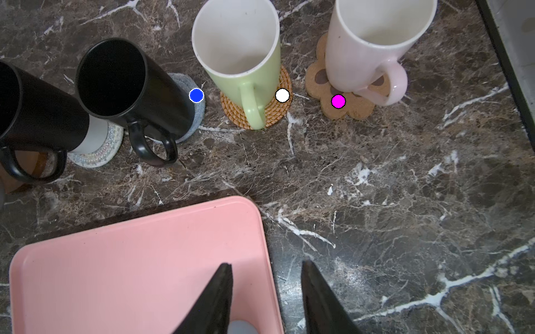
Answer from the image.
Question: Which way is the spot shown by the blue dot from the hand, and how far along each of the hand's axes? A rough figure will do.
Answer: left: 0.11m / up: 0.05m / forward: 0.23m

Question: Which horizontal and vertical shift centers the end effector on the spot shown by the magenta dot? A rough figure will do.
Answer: right: 0.10m / up: 0.05m

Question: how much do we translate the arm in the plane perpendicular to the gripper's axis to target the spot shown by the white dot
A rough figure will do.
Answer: right: 0.02m / up: 0.05m

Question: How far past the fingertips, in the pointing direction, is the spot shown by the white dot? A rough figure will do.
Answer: about 0.22m

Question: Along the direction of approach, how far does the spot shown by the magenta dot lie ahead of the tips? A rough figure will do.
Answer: about 0.21m

